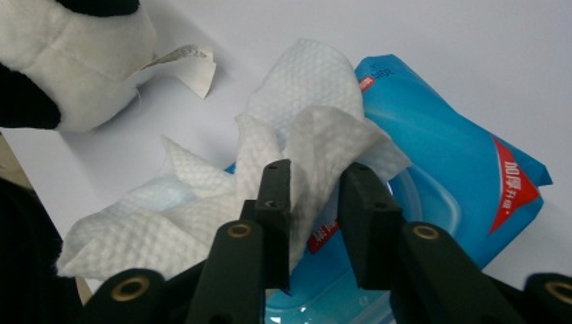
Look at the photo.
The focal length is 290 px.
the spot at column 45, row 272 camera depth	33 centimeters
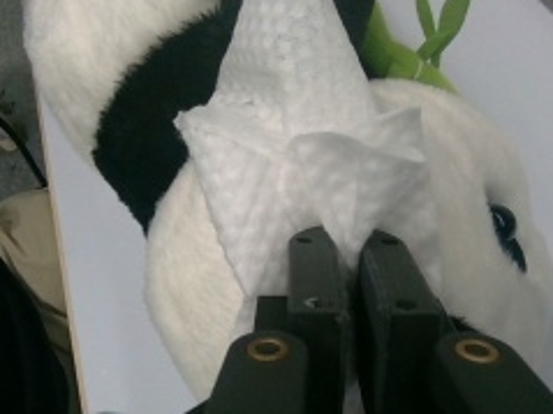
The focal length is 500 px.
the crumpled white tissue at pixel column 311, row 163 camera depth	10 centimeters
